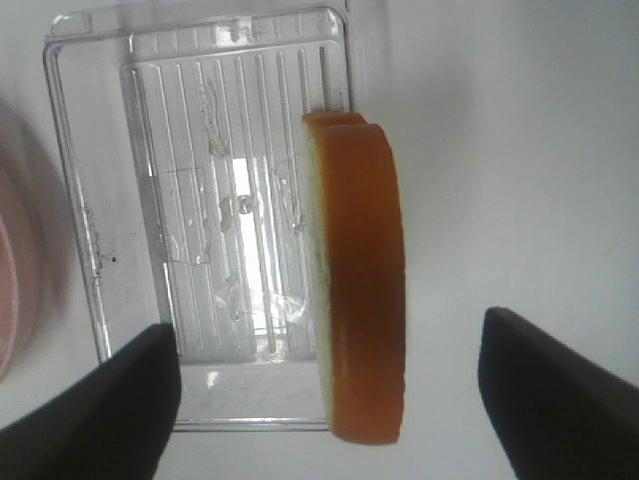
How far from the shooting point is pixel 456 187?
0.255 m

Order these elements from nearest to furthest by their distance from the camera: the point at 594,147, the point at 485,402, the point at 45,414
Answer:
the point at 45,414 < the point at 485,402 < the point at 594,147

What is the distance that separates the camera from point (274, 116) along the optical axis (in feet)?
0.852

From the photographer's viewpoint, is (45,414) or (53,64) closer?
(45,414)

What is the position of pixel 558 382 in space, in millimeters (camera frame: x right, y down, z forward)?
(41, 27, 86)

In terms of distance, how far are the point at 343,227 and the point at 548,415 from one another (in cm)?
5.9

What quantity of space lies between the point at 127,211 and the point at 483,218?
0.634 ft

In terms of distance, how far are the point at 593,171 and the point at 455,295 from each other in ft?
0.296

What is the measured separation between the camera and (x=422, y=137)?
0.252 metres

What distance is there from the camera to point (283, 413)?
0.293 meters

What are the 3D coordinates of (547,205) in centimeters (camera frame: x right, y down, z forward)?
(11.4, -0.8, 25.1)

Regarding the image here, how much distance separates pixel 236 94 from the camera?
0.853 ft

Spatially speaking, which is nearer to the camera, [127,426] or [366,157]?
[127,426]

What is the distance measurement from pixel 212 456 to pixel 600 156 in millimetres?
272

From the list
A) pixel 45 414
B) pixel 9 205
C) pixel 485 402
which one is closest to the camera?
pixel 45 414

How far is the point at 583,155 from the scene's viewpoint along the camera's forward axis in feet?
0.801

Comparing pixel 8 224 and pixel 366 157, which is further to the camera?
pixel 8 224

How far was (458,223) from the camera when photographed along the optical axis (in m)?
0.258

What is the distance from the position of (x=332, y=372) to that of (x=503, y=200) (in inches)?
6.04

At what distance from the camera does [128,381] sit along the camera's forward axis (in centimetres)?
9.3

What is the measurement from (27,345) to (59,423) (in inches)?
10.72

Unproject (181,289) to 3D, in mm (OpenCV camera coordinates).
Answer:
(-79, 39, 286)

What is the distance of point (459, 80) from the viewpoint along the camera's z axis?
0.245 m
